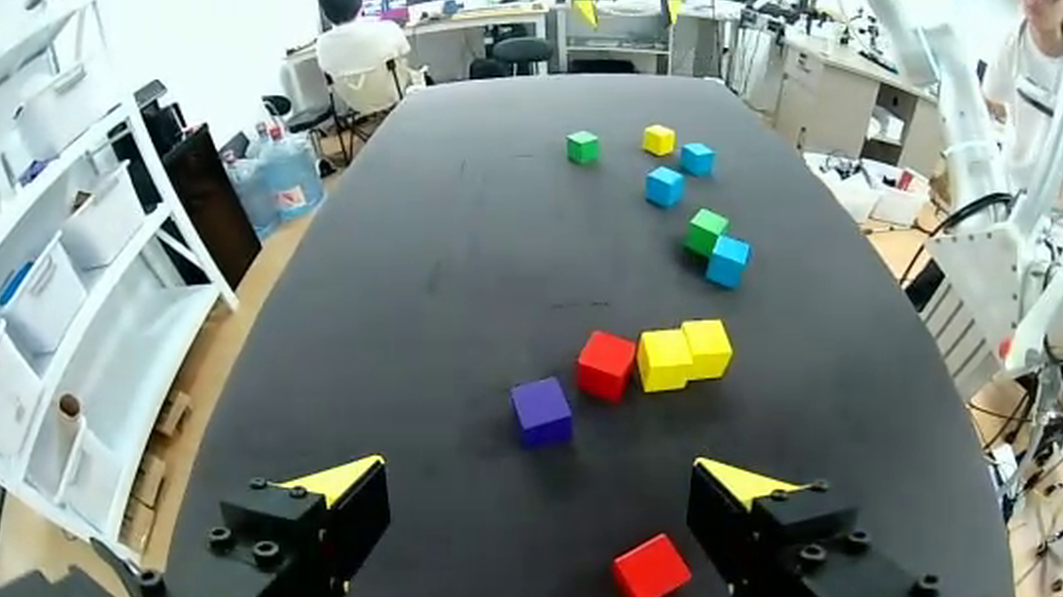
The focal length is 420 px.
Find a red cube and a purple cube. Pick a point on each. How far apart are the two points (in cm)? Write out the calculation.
Red cube: at (604, 367), depth ≈ 26.3 cm
Purple cube: at (542, 410), depth ≈ 24.5 cm
Gap across the image ≈ 4.6 cm
Depth gap = 26.3 − 24.5 = 1.8 cm
Distance = √(gap across the image² + depth gap²) = √(4.6² + 1.8²) = 4.9 cm
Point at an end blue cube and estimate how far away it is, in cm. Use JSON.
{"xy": [697, 158], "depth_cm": 46.1}
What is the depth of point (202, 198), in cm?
128.7
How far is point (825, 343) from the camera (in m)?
0.295
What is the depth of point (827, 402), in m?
0.258
